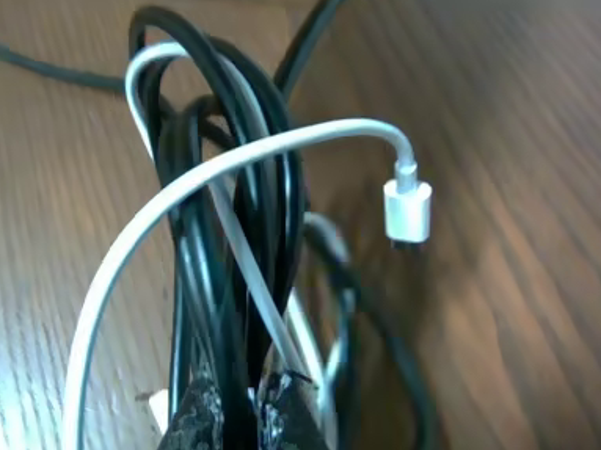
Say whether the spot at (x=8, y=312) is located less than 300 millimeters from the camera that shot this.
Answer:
Yes
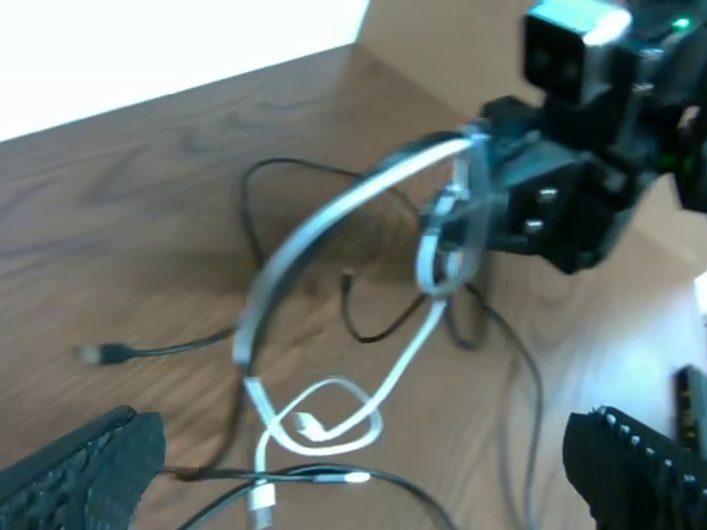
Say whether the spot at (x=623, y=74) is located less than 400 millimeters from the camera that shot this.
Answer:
Yes
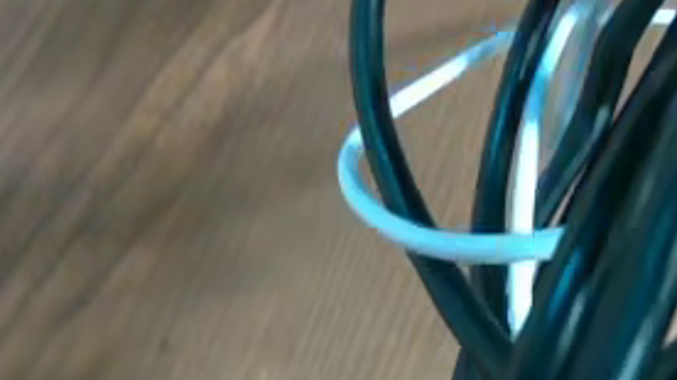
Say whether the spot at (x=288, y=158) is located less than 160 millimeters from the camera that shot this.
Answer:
No
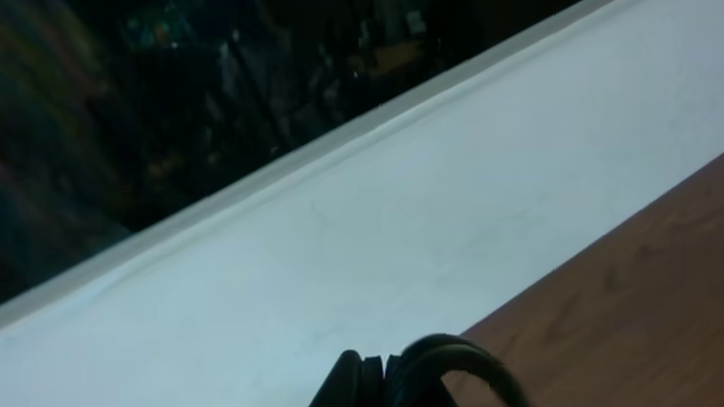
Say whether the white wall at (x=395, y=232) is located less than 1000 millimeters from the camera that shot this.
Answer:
Yes
